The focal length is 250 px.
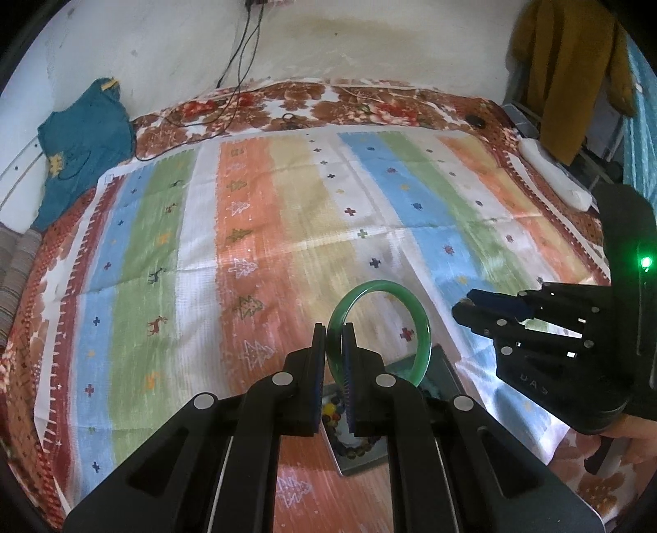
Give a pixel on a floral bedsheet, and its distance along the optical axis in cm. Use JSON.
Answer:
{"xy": [329, 107], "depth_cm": 70.1}

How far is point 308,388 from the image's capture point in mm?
77

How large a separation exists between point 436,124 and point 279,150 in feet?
1.926

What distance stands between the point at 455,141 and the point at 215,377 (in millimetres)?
897

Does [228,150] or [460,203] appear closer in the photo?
[460,203]

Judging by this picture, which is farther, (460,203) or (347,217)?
(460,203)

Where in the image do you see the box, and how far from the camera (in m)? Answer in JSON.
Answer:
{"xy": [445, 373], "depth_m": 0.222}

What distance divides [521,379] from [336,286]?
10.70 inches

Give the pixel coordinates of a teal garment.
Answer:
[82, 140]

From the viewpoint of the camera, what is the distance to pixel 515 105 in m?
0.822

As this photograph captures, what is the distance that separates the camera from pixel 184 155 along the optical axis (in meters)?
0.515

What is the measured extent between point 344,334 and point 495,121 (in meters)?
1.172

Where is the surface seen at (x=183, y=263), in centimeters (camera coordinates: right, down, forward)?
(-22.8, -1.2, 33.9)

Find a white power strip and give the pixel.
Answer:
[554,181]

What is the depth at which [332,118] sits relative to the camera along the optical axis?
2.228 feet

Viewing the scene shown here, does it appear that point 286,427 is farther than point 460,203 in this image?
No

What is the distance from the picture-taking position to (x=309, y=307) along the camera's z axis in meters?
0.325

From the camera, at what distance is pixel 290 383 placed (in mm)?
76

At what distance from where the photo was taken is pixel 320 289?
34.1 centimetres

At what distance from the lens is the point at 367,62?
0.726 meters

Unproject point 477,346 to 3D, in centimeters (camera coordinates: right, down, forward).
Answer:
(20.1, 10.5, 29.9)

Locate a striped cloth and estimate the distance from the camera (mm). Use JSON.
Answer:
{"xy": [288, 230], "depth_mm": 396}

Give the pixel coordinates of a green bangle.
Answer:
(418,324)
